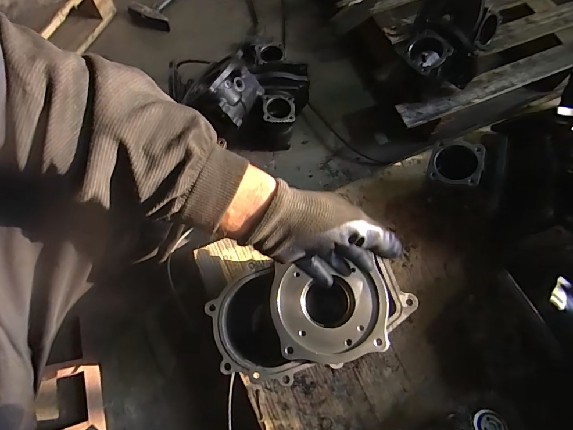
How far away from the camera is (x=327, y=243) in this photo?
1.001 feet

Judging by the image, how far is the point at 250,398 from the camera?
1.824ft

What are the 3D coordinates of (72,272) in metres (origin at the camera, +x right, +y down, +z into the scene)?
(-0.220, 0.060, 0.366)

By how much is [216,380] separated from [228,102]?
0.546 metres

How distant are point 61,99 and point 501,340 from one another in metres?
0.628

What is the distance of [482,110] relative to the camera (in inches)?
36.70

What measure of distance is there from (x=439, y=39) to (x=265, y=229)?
0.620m

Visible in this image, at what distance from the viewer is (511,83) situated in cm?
84.1

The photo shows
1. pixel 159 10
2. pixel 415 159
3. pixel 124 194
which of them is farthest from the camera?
pixel 159 10

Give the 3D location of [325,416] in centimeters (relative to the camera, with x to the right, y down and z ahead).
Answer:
(6.1, 31.6, 55.8)

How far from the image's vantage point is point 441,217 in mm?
660

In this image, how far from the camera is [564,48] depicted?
891 millimetres

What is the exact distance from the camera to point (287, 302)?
0.465 m

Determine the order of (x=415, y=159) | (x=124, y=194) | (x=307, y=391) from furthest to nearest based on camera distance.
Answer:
1. (x=415, y=159)
2. (x=307, y=391)
3. (x=124, y=194)

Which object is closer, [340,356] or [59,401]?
[340,356]

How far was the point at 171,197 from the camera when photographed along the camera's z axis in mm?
277

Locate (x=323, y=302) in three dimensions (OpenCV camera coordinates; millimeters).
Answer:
(58, 135, 548)

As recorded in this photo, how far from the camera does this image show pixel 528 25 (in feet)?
2.974

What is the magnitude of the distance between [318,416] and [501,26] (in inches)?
39.20

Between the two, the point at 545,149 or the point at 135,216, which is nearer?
the point at 135,216

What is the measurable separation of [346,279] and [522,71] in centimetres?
73.2

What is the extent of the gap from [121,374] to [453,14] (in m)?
1.059

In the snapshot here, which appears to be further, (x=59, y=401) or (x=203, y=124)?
(x=59, y=401)
